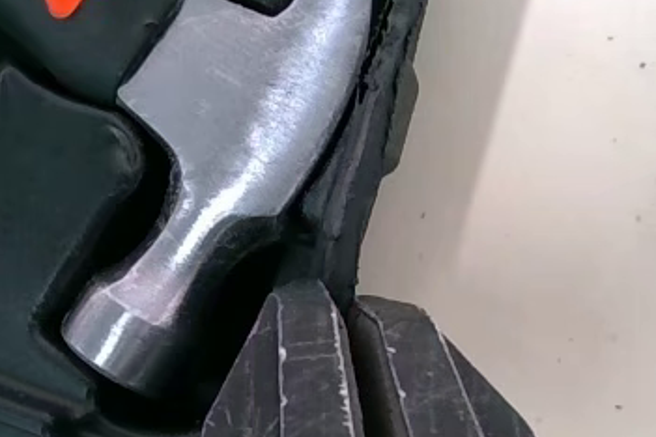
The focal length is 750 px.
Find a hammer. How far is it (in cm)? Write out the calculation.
Position in the image: (240, 107)
Endpoints: (140, 64), (319, 159)
Apparent size = √((319 − 140)² + (159 − 64)²) = 203 px
Physical size ≈ 3.3 cm
Depth = focal length × physical size / apparent size = 750 × 3.3 / 203 = 12.2 cm
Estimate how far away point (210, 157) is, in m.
0.112
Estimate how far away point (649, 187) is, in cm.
12.5
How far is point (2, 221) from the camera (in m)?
0.121
